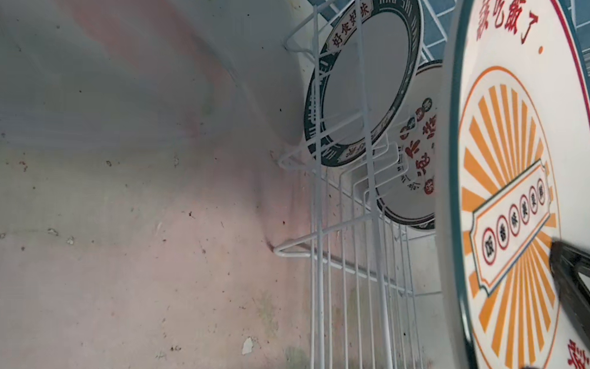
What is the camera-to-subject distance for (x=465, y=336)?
0.10m

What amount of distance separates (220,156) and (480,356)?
25.6 centimetres

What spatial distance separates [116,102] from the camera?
278 millimetres

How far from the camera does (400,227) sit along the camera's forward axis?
580 mm

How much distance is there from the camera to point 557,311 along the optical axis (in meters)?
0.17

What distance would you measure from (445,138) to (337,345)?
33.7 centimetres

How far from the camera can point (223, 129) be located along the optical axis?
34.8 cm

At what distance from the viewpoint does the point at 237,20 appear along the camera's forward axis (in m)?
0.40

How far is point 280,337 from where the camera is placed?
0.34 meters

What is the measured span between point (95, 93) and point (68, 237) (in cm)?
8.3

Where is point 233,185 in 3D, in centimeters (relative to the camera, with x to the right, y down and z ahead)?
(-4.6, 0.0, 34.2)

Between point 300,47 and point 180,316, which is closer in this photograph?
point 180,316

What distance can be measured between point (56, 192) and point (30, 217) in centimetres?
1.7

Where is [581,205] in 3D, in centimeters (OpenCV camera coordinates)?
(16.5, 1.2, 20.1)

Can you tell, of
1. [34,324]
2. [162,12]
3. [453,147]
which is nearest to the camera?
[453,147]

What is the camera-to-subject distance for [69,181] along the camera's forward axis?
245mm

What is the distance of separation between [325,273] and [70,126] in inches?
9.96

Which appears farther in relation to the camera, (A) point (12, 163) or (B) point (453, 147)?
(A) point (12, 163)

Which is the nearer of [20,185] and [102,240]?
[20,185]

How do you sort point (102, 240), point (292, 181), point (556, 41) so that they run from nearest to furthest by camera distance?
point (556, 41) < point (102, 240) < point (292, 181)

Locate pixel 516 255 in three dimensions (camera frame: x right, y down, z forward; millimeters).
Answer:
(93, 28, 153)

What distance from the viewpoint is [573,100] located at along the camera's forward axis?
19.1 centimetres

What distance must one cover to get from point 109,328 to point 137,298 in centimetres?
2.0
